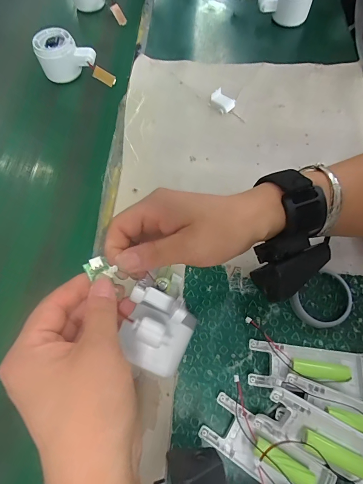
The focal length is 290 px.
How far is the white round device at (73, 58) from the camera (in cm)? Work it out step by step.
Opposite edges: (34, 34), (111, 87)
Actual size ≈ 13.9 cm
Size in the image = √((111 − 34)² + (87 − 34)²) = 93 px
Distance = focal length × actual size ÷ size in the image = 290 × 13.9 ÷ 93 = 43.3 cm
